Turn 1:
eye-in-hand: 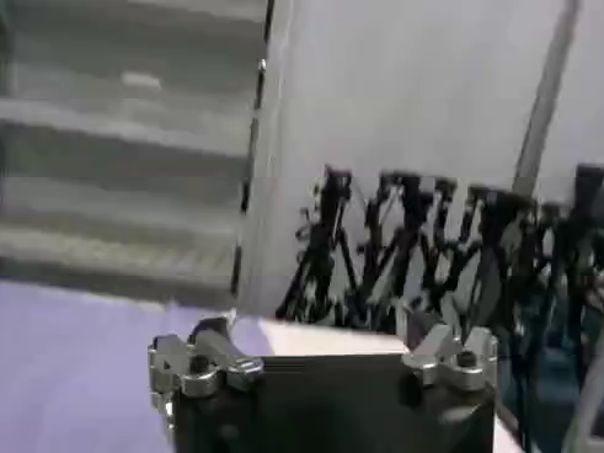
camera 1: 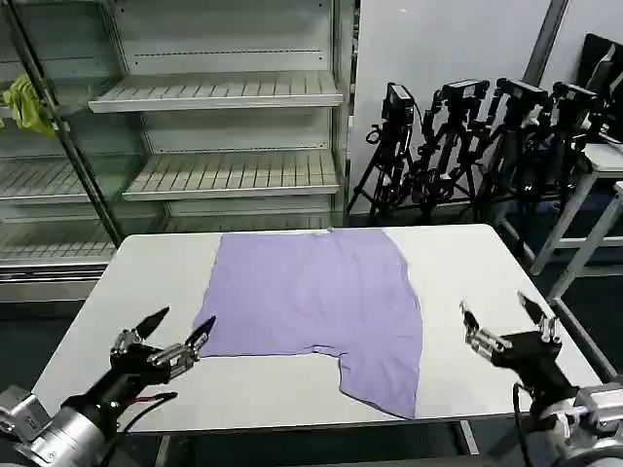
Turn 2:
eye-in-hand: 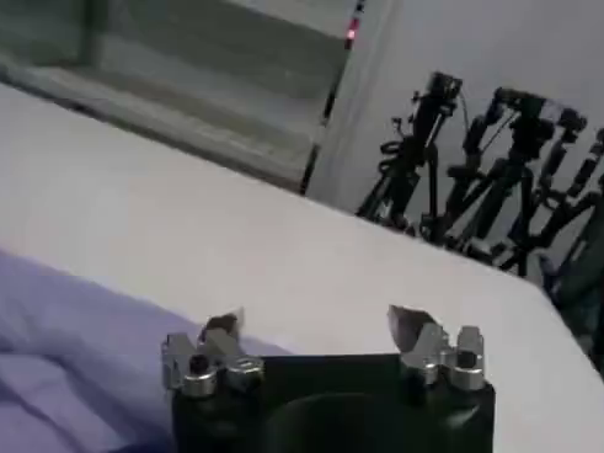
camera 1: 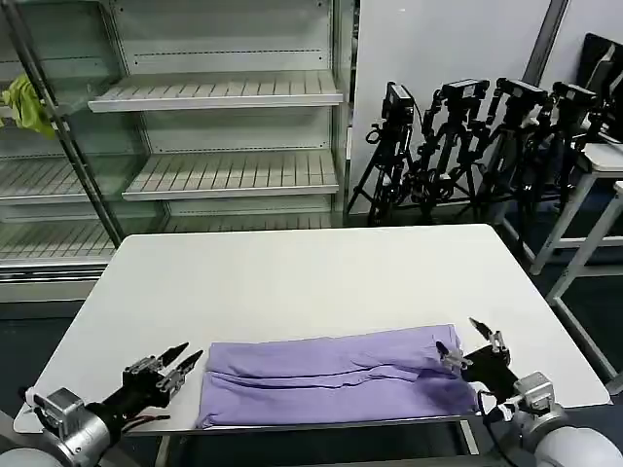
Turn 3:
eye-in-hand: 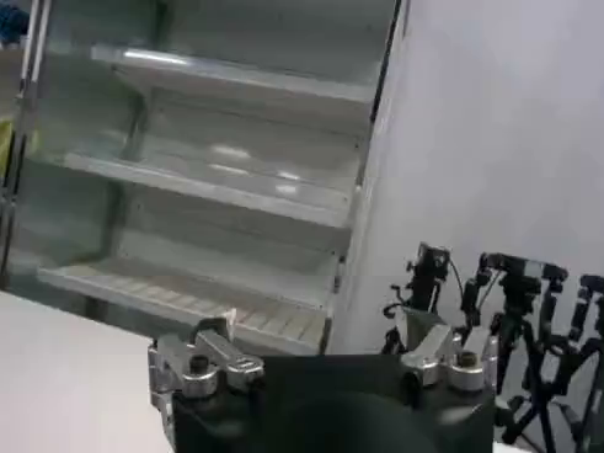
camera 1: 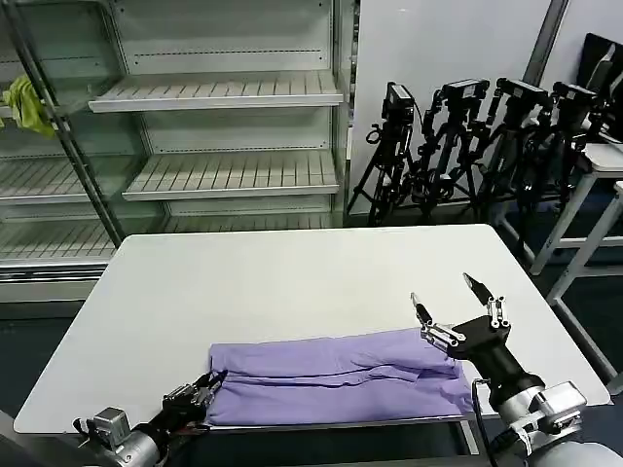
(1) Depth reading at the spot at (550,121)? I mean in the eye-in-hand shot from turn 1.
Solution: 1.64 m.
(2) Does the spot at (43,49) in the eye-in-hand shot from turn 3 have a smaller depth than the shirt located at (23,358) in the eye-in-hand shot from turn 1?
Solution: No.
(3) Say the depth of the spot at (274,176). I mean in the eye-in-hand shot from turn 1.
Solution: 1.60 m.
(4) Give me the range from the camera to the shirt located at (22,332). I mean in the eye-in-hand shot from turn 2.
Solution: 0.27 m.
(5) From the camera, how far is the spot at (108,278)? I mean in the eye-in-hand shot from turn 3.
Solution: 1.32 m.
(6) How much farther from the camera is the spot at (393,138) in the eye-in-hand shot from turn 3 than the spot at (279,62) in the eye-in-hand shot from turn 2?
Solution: 0.23 m.
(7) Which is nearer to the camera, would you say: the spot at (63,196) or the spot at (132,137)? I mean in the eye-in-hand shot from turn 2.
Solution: The spot at (63,196).
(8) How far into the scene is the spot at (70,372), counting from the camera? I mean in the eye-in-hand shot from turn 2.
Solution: 0.26 m.
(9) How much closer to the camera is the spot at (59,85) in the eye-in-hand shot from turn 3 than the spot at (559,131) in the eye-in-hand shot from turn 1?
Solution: 0.44 m.
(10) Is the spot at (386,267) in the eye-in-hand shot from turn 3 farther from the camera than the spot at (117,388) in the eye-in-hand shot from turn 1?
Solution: Yes.
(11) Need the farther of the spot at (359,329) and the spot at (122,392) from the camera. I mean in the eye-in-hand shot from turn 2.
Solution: The spot at (359,329).
